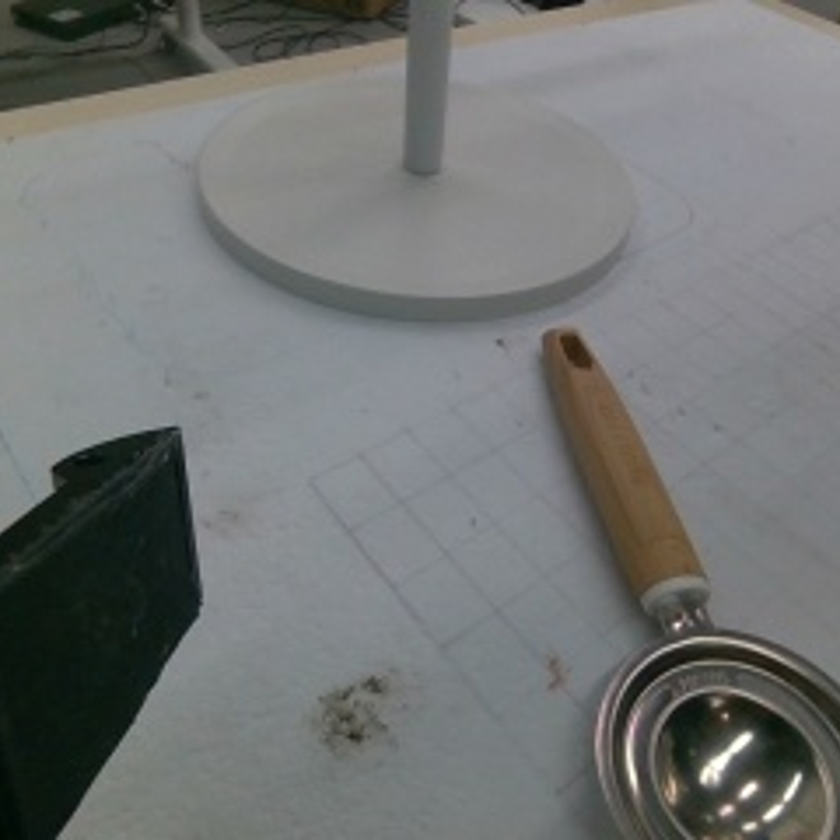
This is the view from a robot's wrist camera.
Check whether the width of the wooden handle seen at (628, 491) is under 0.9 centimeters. no
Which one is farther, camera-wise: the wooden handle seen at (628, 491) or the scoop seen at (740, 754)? the wooden handle
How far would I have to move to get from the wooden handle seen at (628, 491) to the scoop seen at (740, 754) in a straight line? roughly 7.8 centimeters
